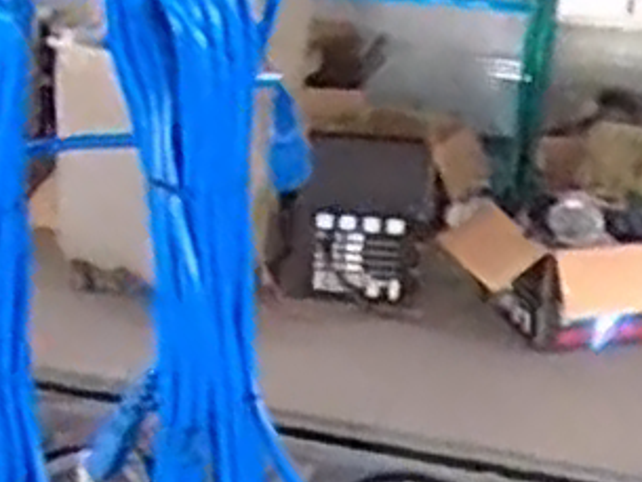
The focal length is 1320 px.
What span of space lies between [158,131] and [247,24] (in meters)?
0.065

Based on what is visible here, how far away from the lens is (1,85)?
62.8 centimetres

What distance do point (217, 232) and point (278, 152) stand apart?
7.04 inches

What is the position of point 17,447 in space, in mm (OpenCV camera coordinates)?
(-178, 121, 767)

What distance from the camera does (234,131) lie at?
60.3cm

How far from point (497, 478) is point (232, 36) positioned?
3.244 ft

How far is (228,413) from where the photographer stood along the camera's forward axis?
67.6 centimetres

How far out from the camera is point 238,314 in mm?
659

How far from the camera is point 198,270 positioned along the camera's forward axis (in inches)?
25.51

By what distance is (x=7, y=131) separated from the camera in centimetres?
62.8

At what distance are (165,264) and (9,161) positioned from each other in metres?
0.093

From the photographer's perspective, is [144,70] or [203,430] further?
[203,430]

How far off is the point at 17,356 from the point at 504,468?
90.8 cm

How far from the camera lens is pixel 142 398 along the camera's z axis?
708mm

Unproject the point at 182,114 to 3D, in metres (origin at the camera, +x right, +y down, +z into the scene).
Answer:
(-0.064, -0.058, 0.605)

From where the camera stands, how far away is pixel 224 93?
0.598 m

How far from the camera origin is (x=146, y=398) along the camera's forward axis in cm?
70.8

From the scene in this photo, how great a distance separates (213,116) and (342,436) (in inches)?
36.50

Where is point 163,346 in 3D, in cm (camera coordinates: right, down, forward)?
(-8.2, 5.5, 68.5)
